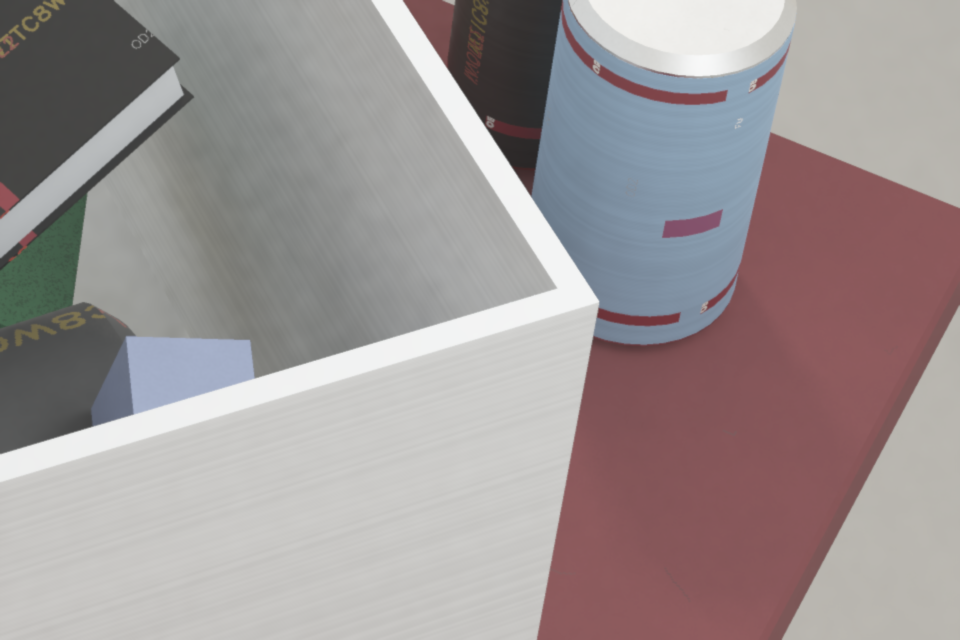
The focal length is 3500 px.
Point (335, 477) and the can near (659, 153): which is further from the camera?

the can near (659, 153)

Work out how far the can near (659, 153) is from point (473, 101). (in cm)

approximately 11.0cm

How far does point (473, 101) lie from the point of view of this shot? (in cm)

approximately 108.8cm

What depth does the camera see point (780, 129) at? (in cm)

approximately 201.4cm

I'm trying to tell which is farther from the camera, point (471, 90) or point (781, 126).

point (781, 126)

